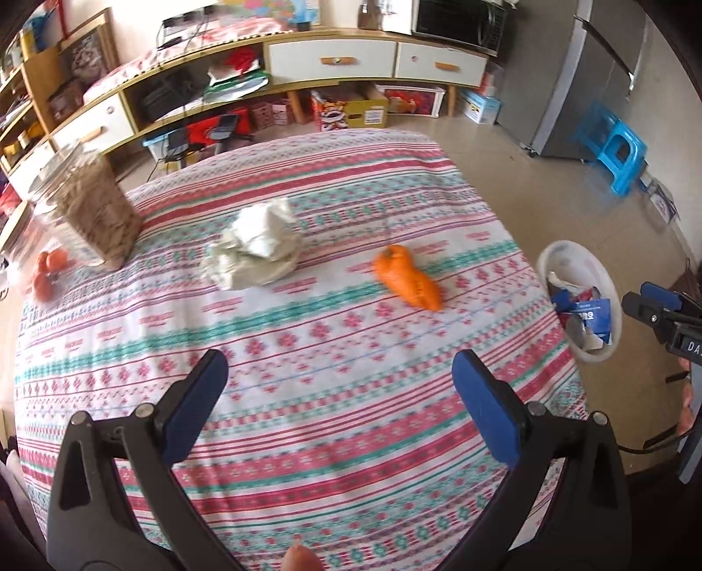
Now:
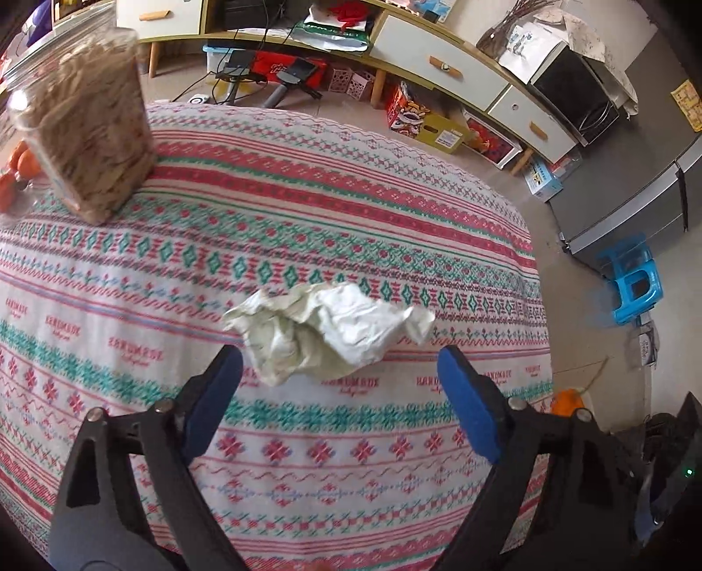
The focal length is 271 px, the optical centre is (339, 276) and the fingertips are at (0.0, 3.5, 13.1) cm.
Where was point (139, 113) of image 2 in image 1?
[120, 194]
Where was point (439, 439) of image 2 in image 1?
[389, 307]
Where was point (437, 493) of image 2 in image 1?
[413, 358]
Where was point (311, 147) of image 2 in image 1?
[232, 169]
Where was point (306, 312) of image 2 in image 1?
[233, 238]
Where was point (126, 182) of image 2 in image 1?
[128, 237]
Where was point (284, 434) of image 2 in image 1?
[258, 333]
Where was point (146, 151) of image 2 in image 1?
[134, 216]
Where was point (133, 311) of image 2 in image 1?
[151, 298]
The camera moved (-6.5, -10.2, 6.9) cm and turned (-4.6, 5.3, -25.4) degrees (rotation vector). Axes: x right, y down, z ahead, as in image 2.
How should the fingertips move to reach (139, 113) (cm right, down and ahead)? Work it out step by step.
In image 1: (120, 194)
Lens distortion: too large to triangulate
Depth by eye ≈ 12.2 cm
Right of the camera ≈ -13.9 cm
Down from the camera ≈ -11.3 cm
From the fingertips = (right, down, depth) - fingertips = (-13.9, -11.3, 12.2) - (0.0, 3.5, 13.1) = (-13.9, -14.8, -0.9) cm
Would the fingertips close on that exact spot? no
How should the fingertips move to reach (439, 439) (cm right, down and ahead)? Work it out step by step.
In image 1: (389, 307)
Lens distortion: too large to triangulate
Depth by eye ≈ 16.7 cm
Right of the camera ≈ 7.6 cm
Down from the camera ≈ 12.3 cm
From the fingertips = (right, down, depth) - fingertips = (7.6, 12.3, 16.7) - (0.0, 3.5, 13.1) = (7.6, 8.8, 3.6) cm
Would the fingertips close on that exact spot? no
